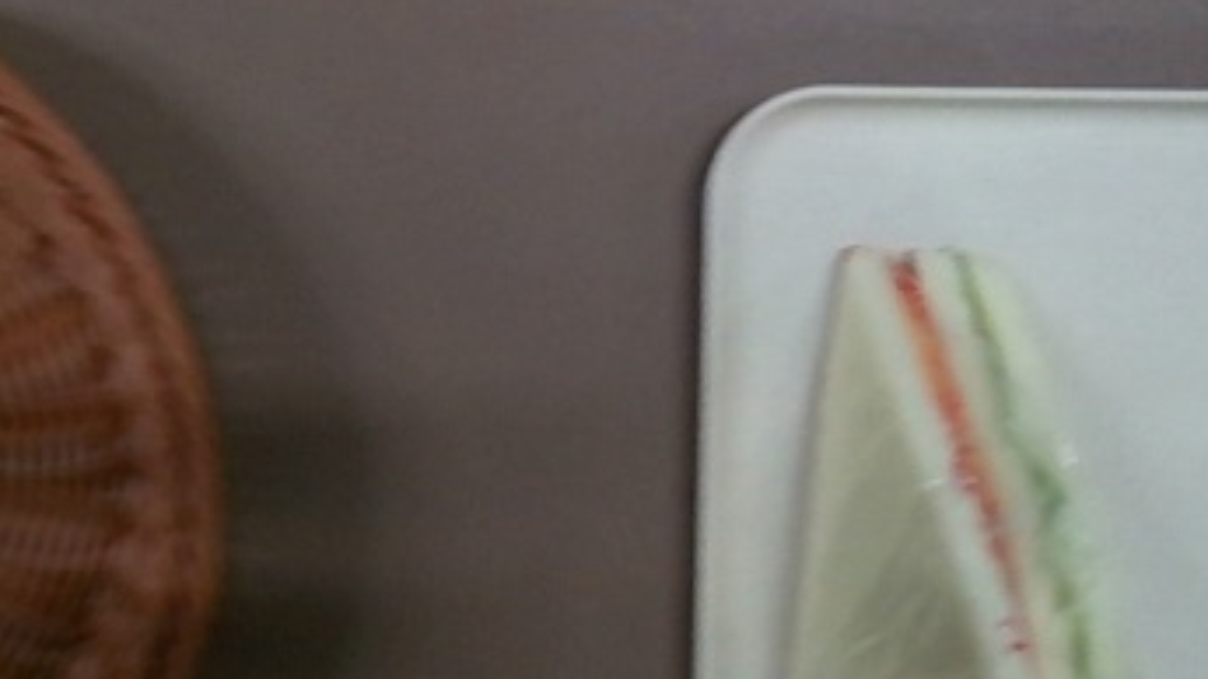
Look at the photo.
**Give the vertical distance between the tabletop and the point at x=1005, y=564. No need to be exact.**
0.07 m

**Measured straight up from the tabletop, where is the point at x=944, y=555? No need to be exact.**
0.07 m

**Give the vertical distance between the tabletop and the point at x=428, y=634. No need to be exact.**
0.00 m

